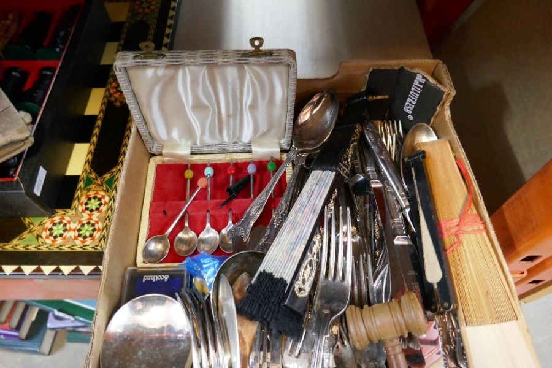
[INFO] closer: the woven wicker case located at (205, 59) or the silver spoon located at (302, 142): woven wicker case
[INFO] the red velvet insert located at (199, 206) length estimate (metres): 0.145
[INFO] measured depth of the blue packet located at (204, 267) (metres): 0.431
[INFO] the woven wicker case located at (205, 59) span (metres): 0.159
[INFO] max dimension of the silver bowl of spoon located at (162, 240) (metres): 0.101
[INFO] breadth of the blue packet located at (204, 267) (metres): 0.036
